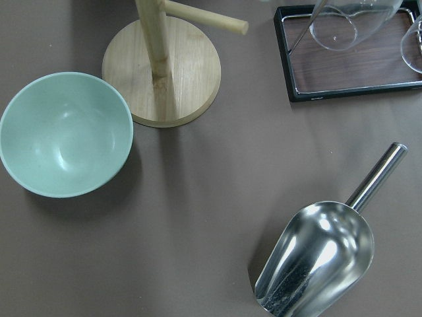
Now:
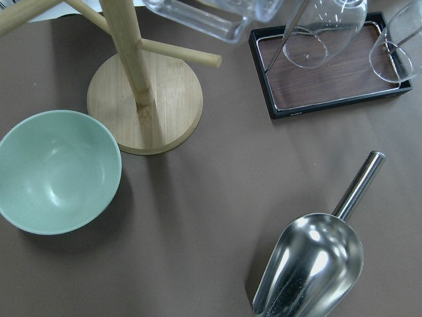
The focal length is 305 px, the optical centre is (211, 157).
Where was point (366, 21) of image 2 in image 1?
[400, 7]
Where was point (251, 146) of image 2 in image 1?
[267, 128]
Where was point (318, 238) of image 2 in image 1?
[327, 228]
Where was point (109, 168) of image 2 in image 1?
[120, 137]
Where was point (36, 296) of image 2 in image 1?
[38, 258]
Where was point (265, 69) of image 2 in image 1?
[288, 49]
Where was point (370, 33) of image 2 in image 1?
[402, 21]
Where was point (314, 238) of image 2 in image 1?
[324, 227]
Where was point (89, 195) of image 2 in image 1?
[97, 163]
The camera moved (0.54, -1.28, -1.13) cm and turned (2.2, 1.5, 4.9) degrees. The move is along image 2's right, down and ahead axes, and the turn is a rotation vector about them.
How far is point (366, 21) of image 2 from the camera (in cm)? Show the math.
Same point in image 1: (400, 7)
Lens distortion: small
Without the rotation = (400, 7) rotated by (-2.2, -1.5, -4.9) degrees = (373, 9)
Parallax in y = 9 - 21 = -12 px
Pixels from centre = 9 - 157 = -148 px
Depth = (focal length * move down - pixels from centre * move ahead) / parallax = (305 * (-1.28) - (-148) * (-1.13)) / (-12) = (-390.4 - 167.24) / (-12) = -557.64 / (-12) = 46.5 cm
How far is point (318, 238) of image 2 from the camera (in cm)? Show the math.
Same point in image 1: (327, 228)
Lens distortion: small
Without the rotation = (327, 228) rotated by (-2.2, -1.5, -4.9) degrees = (325, 230)
Parallax in y = 230 - 238 = -8 px, too small to triangulate
Depth by eye ≈ 35.8 cm
